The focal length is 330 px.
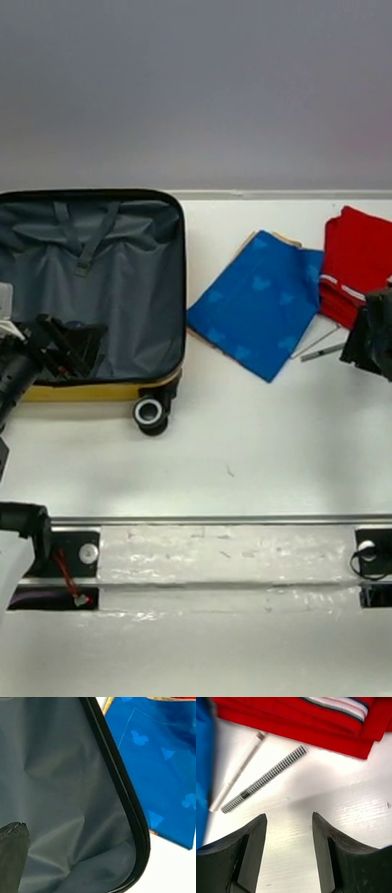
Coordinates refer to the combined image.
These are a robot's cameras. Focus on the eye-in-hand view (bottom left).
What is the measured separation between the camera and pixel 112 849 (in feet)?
1.273

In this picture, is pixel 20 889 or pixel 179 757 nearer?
pixel 20 889

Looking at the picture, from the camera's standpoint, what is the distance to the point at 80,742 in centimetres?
44.4

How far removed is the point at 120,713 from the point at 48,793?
23.9cm

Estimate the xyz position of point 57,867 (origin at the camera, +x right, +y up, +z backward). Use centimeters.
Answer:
(-4.9, -8.9, -41.6)

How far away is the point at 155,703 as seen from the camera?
25.48 inches

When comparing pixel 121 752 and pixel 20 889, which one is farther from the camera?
pixel 121 752

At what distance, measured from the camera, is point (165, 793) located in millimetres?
552

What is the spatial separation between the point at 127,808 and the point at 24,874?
0.144m

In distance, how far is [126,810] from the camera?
384mm

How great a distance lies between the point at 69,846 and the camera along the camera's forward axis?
429mm

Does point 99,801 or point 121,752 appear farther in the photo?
point 121,752

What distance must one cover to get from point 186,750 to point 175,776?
0.062 meters

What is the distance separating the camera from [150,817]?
1.687 ft

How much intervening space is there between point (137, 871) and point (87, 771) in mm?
152

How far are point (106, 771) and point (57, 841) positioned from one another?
0.110 meters

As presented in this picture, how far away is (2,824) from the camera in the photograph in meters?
0.418

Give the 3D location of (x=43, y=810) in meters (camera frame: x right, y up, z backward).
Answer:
(-0.071, -0.021, -0.450)

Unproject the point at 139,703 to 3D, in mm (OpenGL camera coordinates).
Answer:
(83, 180, -639)

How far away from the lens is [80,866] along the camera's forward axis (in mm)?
405

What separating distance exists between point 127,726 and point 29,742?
19.8cm
